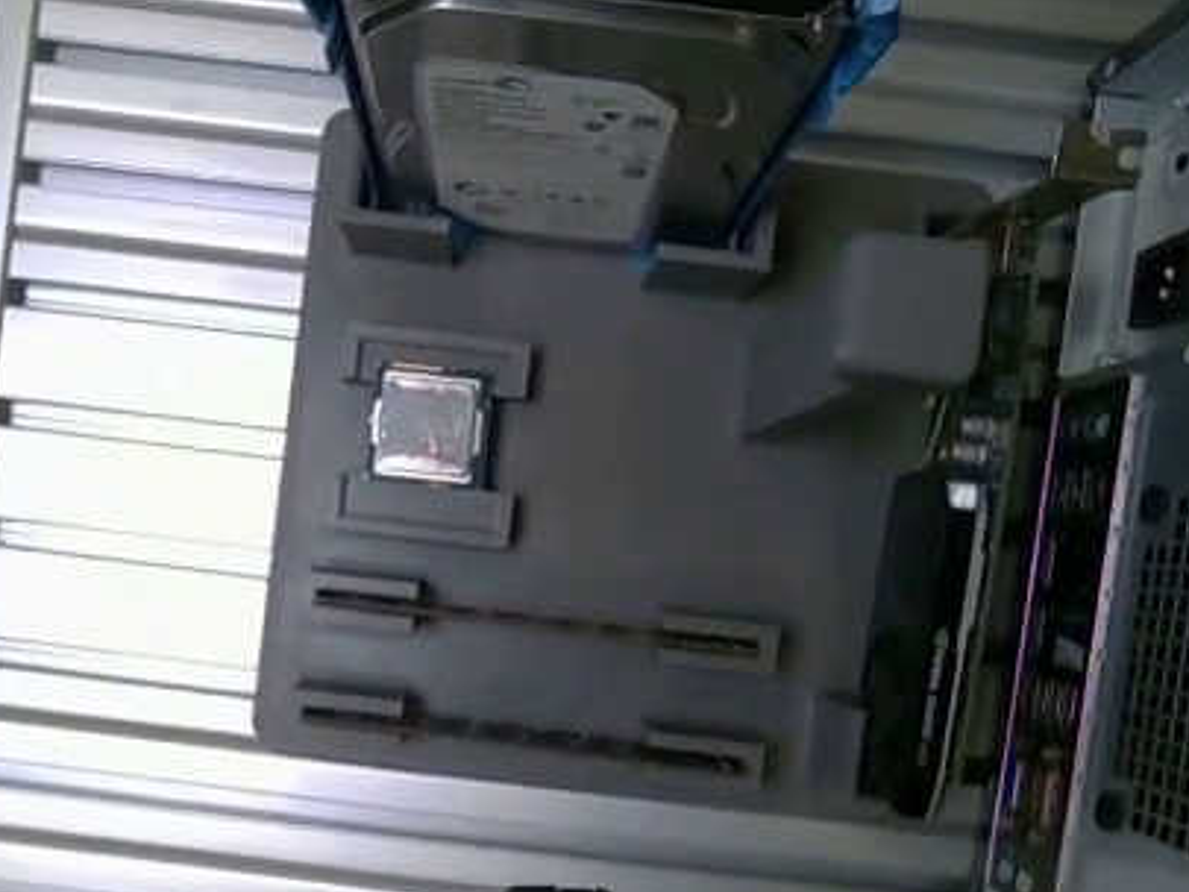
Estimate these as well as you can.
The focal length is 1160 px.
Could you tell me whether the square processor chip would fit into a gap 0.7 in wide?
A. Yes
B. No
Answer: B
